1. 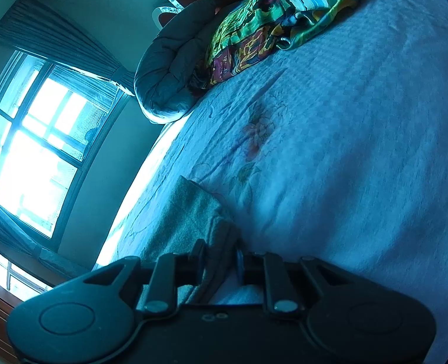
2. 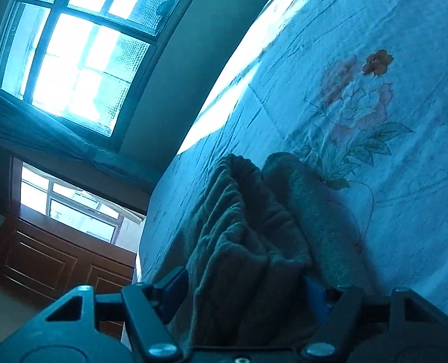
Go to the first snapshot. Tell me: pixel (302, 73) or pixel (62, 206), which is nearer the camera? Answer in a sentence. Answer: Between pixel (302, 73) and pixel (62, 206), the one more in the foreground is pixel (302, 73).
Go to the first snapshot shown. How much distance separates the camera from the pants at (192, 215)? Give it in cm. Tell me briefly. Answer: The pants at (192, 215) sit 19.3 cm from the camera.
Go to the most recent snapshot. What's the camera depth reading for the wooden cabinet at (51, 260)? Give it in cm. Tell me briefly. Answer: The depth of the wooden cabinet at (51, 260) is 209.0 cm.
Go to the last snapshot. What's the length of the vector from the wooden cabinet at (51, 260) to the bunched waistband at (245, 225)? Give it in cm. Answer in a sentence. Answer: Taking depth into account, the wooden cabinet at (51, 260) and the bunched waistband at (245, 225) are 265.0 cm apart.
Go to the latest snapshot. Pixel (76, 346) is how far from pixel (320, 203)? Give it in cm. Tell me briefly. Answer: The 3D distance between pixel (320, 203) and pixel (76, 346) comes to 14.0 cm.
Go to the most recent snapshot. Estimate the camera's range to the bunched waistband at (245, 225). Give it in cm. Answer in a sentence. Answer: The distance between the lens and the bunched waistband at (245, 225) is 14.4 cm.
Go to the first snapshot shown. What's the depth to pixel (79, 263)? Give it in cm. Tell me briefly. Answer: The z-distance from the camera to pixel (79, 263) is 159.5 cm.
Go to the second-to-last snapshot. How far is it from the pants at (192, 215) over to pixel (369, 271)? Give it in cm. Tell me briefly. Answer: Straight-line distance, the pants at (192, 215) to pixel (369, 271): 15.1 cm.
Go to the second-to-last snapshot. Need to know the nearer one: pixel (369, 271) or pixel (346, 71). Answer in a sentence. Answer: Between pixel (369, 271) and pixel (346, 71), the one closer to the camera is pixel (369, 271).
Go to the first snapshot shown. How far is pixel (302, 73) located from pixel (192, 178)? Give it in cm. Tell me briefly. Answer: Between pixel (302, 73) and pixel (192, 178), the distance is 18.5 cm.
